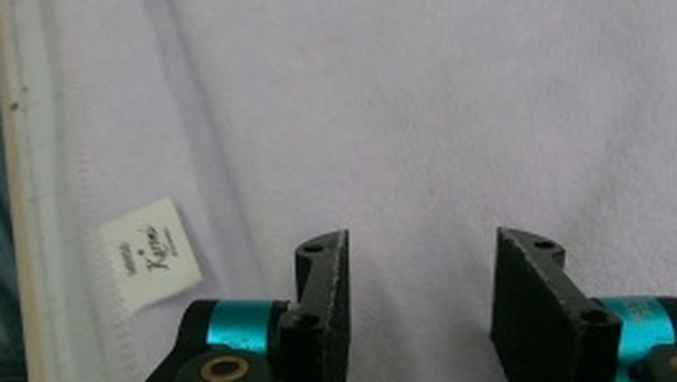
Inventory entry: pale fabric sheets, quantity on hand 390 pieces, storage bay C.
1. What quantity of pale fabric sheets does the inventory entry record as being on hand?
The inventory entry records 390 pieces on hand.
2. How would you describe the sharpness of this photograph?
The photograph is somewhat soft and grainy, with limited fine detail.
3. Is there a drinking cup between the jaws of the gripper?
No, there is not.
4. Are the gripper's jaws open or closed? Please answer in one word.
Open
5. Tell me the width of the label at pixel <148, 255> in the real world. Roughly is fine.
2 cm
